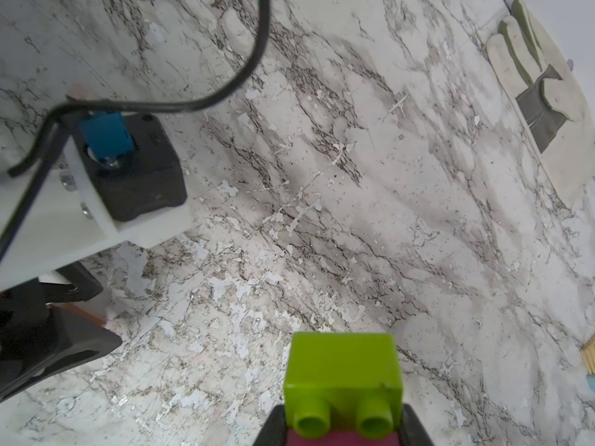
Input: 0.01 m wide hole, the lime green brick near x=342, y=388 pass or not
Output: No.
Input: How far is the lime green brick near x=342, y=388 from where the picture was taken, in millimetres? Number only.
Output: 72
